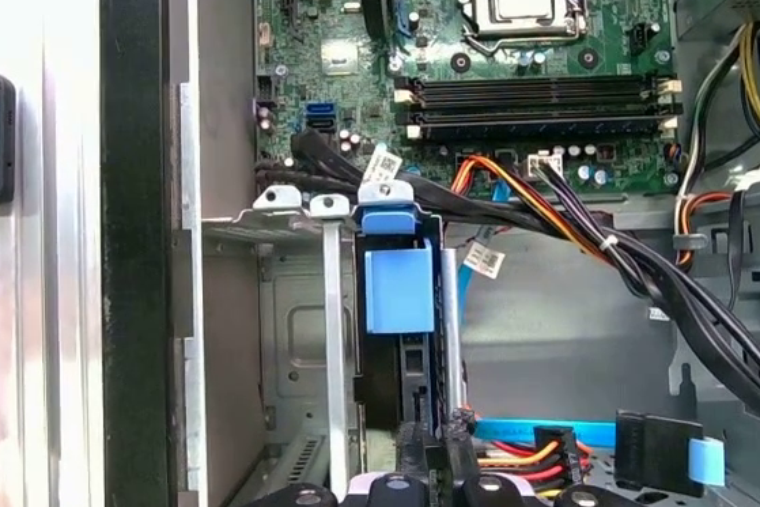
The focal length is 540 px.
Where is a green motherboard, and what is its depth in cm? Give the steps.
Pixel: (318, 55)
Edges: (256, 50), (670, 50)
Apparent span = 670 − 256 = 414 px
Actual span ≈ 24.6 cm
Distance from the camera = focal length × actual span ÷ apparent span = 540 × 24.6 ÷ 414 = 32.1 cm
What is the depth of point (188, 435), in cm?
15.7
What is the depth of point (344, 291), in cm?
17.7
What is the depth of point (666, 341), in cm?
32.6
